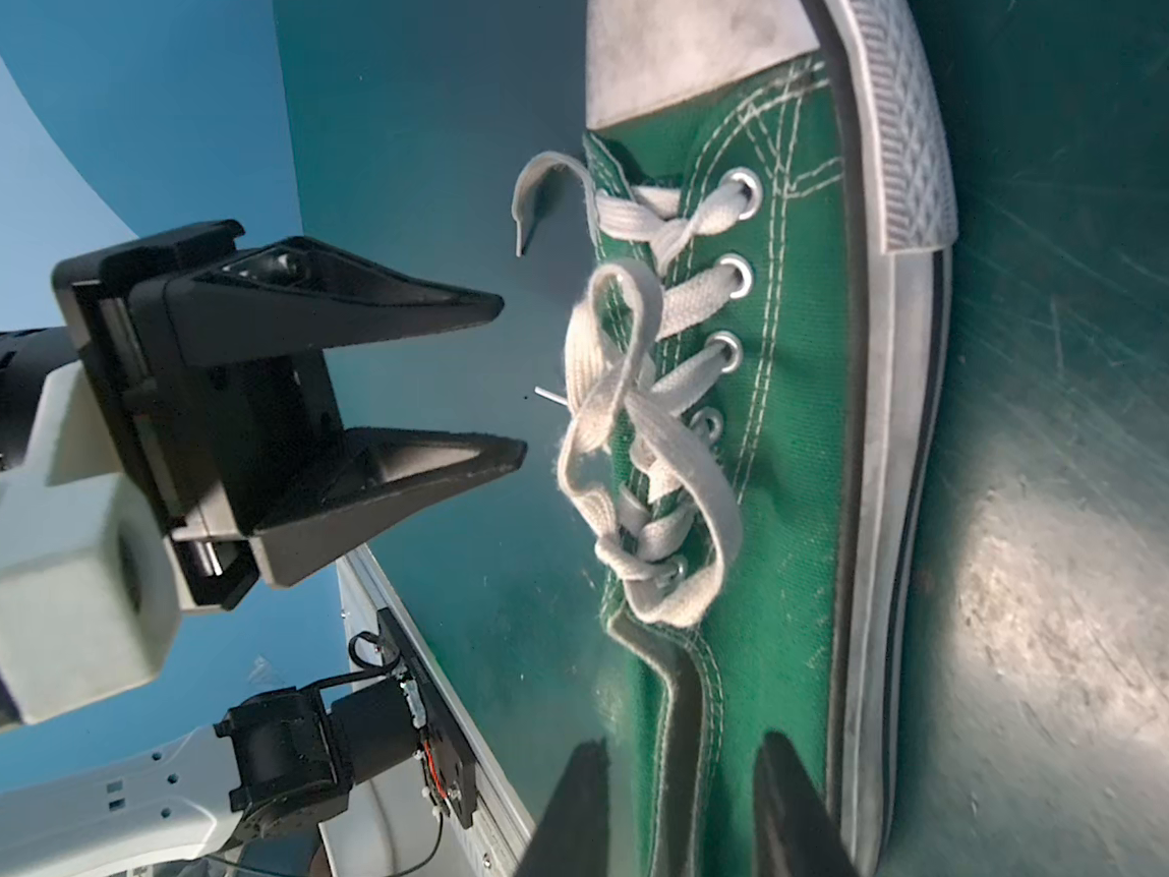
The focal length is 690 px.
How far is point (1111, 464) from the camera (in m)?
0.127
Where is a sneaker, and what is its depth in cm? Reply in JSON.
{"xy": [760, 167], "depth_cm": 13.7}
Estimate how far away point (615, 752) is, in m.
0.311
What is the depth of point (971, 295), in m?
0.142
